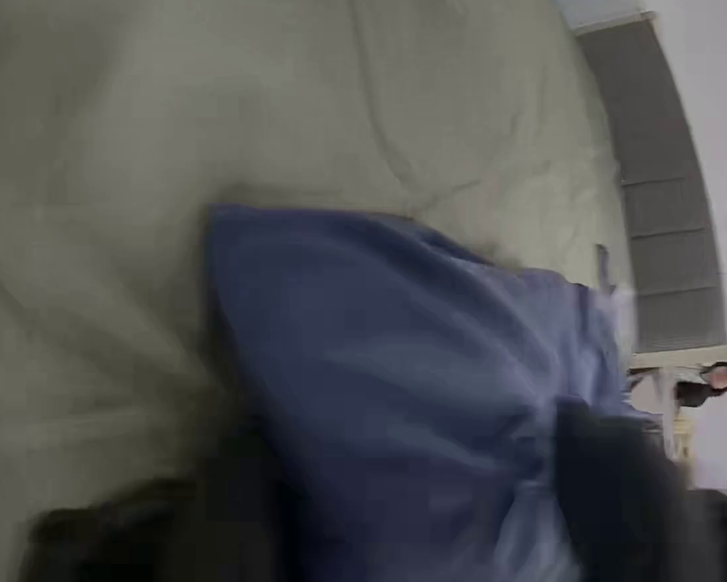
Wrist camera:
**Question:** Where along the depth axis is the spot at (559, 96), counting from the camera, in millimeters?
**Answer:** Approx. 470mm

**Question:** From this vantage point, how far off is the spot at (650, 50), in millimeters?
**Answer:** Approx. 802mm

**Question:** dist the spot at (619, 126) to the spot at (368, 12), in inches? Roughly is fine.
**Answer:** Approx. 44in

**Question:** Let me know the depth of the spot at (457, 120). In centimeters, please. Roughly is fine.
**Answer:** Approx. 20cm

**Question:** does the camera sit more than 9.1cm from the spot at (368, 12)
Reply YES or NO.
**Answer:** YES

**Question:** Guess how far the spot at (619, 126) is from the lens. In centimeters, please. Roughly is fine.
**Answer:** Approx. 87cm

